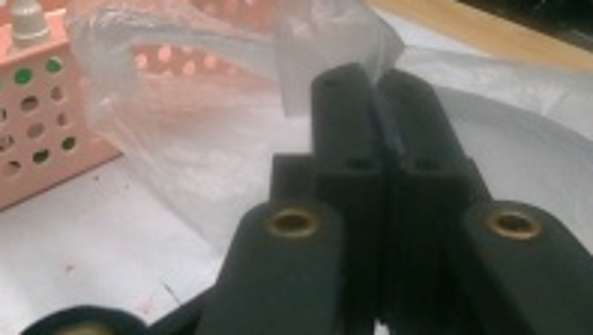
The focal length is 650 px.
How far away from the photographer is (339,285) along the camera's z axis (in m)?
0.065

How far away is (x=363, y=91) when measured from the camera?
109 mm

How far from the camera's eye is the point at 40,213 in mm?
324

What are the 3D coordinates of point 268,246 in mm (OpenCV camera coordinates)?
(-3, 8, 70)

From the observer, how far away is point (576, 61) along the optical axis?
472 mm

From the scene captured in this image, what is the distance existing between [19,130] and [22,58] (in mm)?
37

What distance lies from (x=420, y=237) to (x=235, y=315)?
3.0cm

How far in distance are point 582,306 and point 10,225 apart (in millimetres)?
305

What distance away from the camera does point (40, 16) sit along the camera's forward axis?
0.349m

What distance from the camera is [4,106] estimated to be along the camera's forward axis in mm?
293

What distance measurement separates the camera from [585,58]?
0.477m

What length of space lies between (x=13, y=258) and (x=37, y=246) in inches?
0.44

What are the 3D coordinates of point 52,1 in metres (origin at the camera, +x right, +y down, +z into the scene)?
(-0.187, -0.127, 0.492)

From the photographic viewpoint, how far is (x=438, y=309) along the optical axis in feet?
0.272

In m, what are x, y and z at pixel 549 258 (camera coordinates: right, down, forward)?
(0.026, 0.009, 0.067)

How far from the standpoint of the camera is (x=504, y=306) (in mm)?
63
